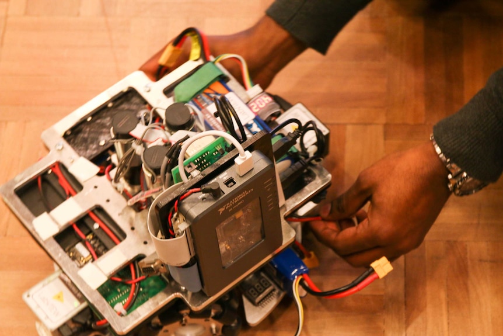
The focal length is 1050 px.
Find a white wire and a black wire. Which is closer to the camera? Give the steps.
White wire: at (200, 136), depth ≈ 111.2 cm
Black wire: at (339, 288), depth ≈ 132.2 cm
Compare the depths: 111.2 < 132.2
Answer: white wire
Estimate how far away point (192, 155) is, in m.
1.164
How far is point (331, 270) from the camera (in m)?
1.442
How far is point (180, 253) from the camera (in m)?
1.131
